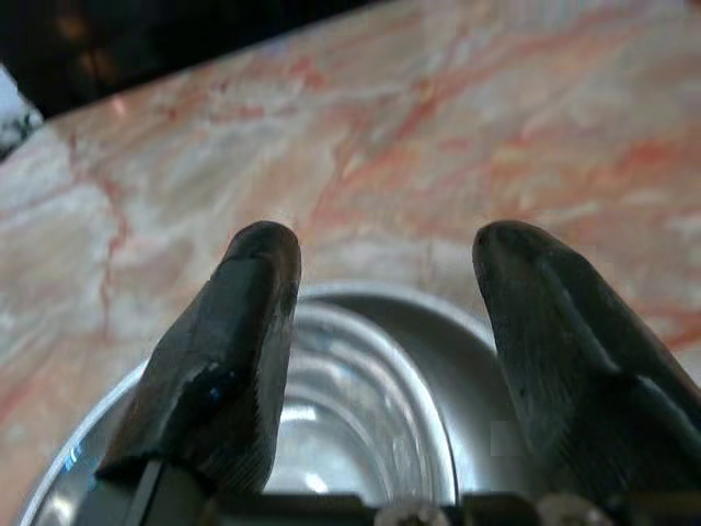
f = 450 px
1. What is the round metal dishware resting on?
The marbled surface
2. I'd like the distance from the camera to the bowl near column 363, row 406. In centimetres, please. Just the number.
17.4
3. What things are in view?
Two dark gripper fingers, shiny round metal dishware, a marbled surface
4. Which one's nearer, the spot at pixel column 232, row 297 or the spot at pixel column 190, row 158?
spot at pixel column 232, row 297
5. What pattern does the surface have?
It has a marble-like pattern with reddish veins.
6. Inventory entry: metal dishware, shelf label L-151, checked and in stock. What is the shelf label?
The shelf label is L-151.
